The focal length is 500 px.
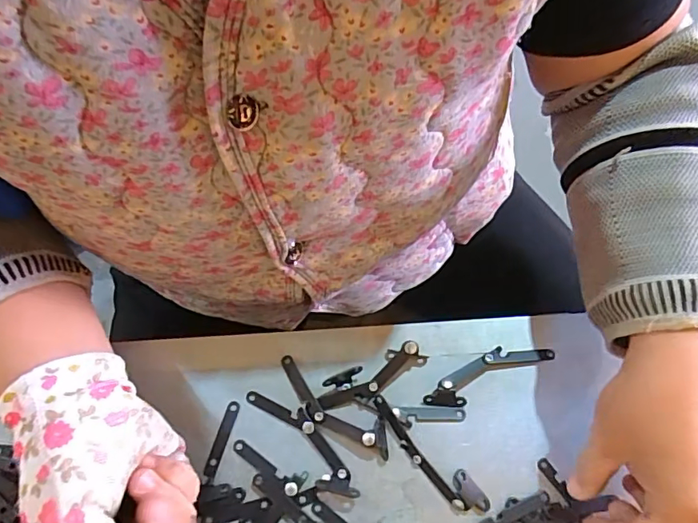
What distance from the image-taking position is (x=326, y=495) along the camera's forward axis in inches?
12.90

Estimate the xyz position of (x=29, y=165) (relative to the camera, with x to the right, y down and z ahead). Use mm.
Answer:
(-148, -44, 231)

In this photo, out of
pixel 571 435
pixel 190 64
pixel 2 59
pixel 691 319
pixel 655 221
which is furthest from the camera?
pixel 571 435

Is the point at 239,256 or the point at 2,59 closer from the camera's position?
the point at 2,59

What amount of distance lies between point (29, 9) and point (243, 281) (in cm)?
19.9

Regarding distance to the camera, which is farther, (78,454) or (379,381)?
(379,381)

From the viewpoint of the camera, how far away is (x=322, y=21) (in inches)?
8.19

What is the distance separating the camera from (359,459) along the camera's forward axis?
0.333 meters

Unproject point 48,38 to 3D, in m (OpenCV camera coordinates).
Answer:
(-0.117, -0.086, 0.193)

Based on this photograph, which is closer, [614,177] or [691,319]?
[691,319]

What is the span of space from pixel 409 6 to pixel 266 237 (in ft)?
0.486

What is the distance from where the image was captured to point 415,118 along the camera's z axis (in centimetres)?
24.6

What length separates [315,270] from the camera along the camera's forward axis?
33.7cm

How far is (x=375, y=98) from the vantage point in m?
0.231

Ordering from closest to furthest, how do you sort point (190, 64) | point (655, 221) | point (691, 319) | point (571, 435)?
1. point (190, 64)
2. point (691, 319)
3. point (655, 221)
4. point (571, 435)

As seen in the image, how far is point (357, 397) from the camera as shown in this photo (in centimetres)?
34.4

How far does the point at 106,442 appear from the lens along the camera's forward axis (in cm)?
25.2

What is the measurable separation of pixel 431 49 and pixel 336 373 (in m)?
0.219

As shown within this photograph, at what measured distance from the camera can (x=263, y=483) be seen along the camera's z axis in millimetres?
329

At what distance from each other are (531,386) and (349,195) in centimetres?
19.1

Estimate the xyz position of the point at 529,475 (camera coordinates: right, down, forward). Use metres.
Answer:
(0.120, 0.142, 0.331)

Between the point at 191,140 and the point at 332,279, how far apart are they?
0.142 m

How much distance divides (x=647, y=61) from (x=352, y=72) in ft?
0.669
